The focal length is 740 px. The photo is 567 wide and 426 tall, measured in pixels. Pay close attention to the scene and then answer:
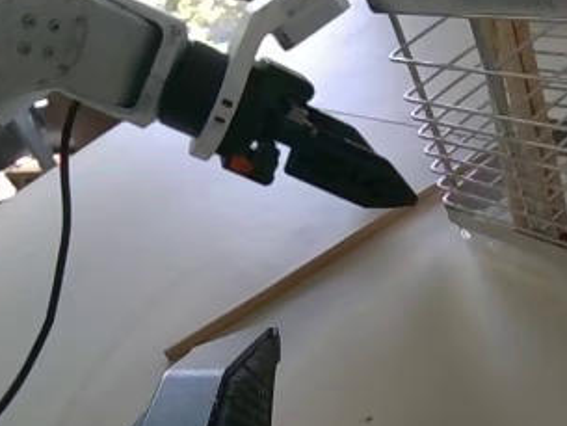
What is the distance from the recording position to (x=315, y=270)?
1.394 feet

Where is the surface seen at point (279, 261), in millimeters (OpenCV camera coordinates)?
(-2, 30, 453)

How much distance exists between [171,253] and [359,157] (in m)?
0.171

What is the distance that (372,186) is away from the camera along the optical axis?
426 millimetres

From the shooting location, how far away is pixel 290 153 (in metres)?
0.417

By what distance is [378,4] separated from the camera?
31.3cm

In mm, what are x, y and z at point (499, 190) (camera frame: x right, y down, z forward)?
(116, -12, 391)

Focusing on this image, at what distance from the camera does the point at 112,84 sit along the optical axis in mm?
378

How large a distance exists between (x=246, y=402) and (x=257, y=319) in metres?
0.335

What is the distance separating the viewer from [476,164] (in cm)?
38.7

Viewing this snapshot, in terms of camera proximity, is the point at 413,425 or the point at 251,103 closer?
the point at 413,425

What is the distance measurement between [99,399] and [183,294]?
0.283ft

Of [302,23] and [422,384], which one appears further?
[302,23]

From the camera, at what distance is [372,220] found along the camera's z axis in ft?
1.430

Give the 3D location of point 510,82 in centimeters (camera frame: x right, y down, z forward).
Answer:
(10.3, -5.8, 33.3)

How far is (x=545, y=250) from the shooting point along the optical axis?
1.130 feet

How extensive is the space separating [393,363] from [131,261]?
0.263 m

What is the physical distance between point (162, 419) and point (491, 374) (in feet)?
0.837

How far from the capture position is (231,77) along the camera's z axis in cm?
38.9

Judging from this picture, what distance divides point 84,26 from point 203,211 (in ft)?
0.715
